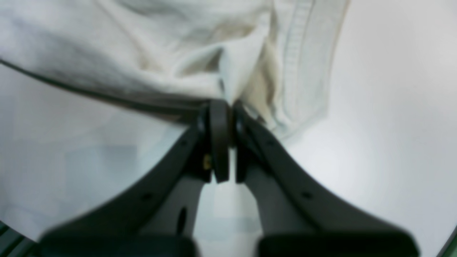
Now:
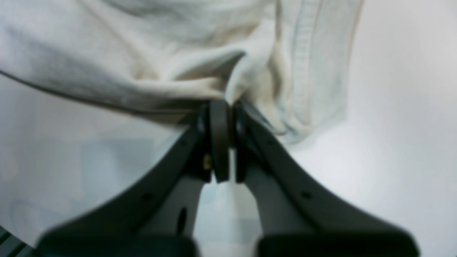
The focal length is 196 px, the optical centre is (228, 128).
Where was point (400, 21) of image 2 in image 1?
[373, 32]
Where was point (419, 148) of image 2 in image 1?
[392, 141]
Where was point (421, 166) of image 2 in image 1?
[394, 156]
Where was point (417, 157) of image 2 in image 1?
[390, 149]
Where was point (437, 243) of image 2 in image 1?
[411, 226]
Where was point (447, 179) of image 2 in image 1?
[416, 168]
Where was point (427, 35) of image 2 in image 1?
[395, 45]
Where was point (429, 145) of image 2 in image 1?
[400, 138]
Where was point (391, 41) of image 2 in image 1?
[366, 49]
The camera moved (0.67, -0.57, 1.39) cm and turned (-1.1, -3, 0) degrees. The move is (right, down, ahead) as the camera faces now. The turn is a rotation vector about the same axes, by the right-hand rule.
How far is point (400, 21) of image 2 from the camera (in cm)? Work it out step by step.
Match in image 1: (373, 32)
Lens distortion: small
Without the rotation = (373, 32) rotated by (1.1, 3, 0) degrees = (391, 23)
Parallax in x = 391 - 400 = -9 px, too small to triangulate
Estimated depth ~ 10.1 cm
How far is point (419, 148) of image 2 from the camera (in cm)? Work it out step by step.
Match in image 1: (392, 141)
Lens distortion: small
Without the rotation = (392, 141) rotated by (1.1, 3, 0) degrees = (410, 138)
Parallax in y = 138 - 148 = -10 px
Pixels from centre = 138 - 128 = 10 px
Depth = (focal length * move down - pixels from centre * move ahead) / parallax = (196 * (-0.57) - 10 * 1.39) / (-10) = (-111.72 - 13.9) / (-10) = -125.62 / (-10) = 12.6 cm
